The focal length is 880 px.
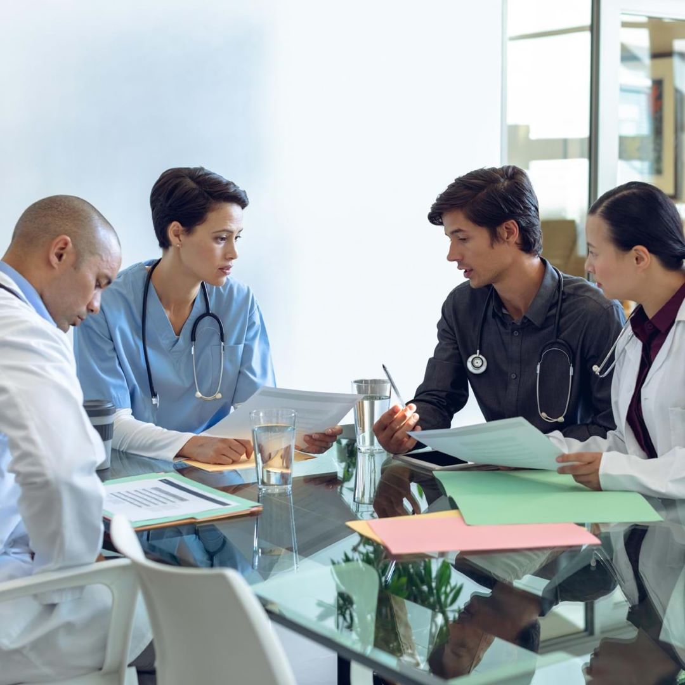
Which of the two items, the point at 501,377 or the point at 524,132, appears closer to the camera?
the point at 501,377

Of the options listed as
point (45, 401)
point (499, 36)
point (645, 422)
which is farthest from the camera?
point (499, 36)

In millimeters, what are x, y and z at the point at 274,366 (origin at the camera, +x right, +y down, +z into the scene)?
(-262, 92, 3393)

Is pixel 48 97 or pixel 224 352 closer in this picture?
pixel 224 352

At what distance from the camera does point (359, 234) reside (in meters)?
3.57

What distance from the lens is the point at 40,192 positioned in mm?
2807

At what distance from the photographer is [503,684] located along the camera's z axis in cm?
89

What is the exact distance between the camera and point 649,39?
434cm

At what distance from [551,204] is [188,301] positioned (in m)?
2.40

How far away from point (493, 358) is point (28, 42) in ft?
5.79

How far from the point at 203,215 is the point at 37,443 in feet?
4.16

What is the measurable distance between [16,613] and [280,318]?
2281 mm

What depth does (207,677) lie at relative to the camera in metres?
0.96

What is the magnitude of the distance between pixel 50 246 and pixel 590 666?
1.05 meters

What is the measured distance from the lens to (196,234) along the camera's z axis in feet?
7.57

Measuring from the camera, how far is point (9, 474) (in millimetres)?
1319

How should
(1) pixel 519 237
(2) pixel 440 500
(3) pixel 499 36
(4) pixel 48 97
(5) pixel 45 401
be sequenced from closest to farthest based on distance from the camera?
(5) pixel 45 401, (2) pixel 440 500, (1) pixel 519 237, (4) pixel 48 97, (3) pixel 499 36

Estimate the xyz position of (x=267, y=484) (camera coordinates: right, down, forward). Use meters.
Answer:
(-0.13, 0.25, 1.55)

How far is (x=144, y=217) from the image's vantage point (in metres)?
3.03

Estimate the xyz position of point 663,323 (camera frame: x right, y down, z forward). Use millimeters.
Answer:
(652, -39, 1778)

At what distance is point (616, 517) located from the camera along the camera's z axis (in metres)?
1.35

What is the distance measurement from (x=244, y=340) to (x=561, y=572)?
1374 mm

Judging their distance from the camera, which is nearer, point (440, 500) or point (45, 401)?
point (45, 401)
